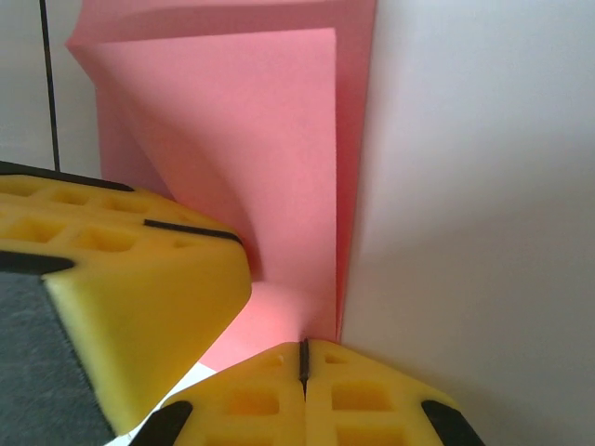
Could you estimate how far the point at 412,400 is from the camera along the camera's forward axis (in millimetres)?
63

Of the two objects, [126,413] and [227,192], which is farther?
[227,192]

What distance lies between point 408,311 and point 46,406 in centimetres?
7.0

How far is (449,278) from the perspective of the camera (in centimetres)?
7.3

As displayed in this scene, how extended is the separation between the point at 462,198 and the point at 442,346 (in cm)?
3.1

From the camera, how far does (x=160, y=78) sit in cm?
8.0

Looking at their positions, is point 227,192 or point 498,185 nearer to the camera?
point 498,185

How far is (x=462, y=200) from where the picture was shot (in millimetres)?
69

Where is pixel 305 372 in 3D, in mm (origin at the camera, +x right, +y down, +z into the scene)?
(2, 29, 74)

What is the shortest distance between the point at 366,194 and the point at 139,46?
2.31 inches

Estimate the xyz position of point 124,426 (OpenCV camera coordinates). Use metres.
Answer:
(-0.032, 0.037, 0.068)

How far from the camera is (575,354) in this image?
0.064 metres

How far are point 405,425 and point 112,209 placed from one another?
0.081 meters

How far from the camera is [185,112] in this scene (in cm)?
8.0

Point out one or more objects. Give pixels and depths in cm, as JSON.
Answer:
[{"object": "paper", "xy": [269, 138], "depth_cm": 7.5}]

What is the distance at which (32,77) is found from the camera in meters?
0.140

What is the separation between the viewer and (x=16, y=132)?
155mm
